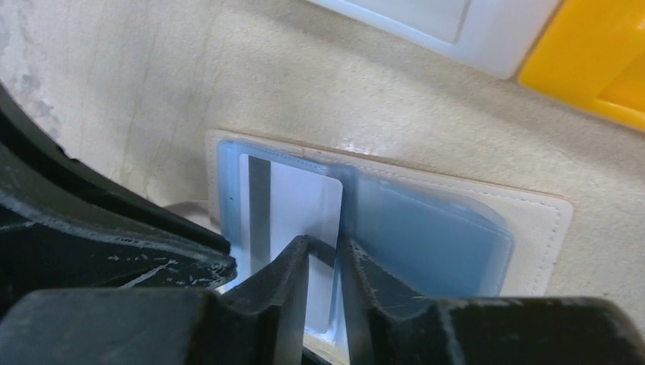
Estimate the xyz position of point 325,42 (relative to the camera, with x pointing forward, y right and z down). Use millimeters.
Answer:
(129, -1, -57)

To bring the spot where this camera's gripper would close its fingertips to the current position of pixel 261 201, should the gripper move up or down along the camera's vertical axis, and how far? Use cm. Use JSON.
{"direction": "up", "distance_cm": 1.9}

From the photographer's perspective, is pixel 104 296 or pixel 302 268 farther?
pixel 302 268

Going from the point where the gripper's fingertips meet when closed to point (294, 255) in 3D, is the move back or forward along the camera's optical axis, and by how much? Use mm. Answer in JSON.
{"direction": "back", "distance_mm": 38}

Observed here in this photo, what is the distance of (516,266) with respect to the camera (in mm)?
122

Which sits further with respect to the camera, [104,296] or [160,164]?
[160,164]

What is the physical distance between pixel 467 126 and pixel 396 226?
0.048 metres

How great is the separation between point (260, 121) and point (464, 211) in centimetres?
9.7

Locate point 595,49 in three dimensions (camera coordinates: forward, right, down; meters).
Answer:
(0.061, 0.050, -0.026)

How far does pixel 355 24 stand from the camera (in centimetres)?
12.2

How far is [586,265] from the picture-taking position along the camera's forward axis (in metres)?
0.112

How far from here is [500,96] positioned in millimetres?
108

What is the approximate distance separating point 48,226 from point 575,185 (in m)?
0.164

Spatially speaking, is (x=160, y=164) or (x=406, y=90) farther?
(x=160, y=164)

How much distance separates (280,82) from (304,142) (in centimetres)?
2.8

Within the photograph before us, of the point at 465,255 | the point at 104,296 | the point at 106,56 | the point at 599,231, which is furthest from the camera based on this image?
the point at 106,56

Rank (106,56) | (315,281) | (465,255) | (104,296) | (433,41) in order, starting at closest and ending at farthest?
(104,296) → (433,41) → (465,255) → (315,281) → (106,56)

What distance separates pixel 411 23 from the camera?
84 mm

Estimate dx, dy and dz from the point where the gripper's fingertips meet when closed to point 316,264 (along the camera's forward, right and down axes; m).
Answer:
(0.010, -0.004, 0.011)

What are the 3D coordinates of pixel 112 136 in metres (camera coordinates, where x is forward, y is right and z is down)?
(0.209, -0.138, -0.032)

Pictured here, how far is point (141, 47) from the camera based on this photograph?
175 millimetres

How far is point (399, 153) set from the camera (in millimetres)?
130

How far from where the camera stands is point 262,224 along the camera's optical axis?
6.52 inches

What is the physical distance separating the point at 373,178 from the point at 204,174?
0.098m

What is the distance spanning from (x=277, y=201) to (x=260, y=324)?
0.116m

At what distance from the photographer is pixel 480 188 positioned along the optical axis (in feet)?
0.394

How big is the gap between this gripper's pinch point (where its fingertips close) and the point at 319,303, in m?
0.036
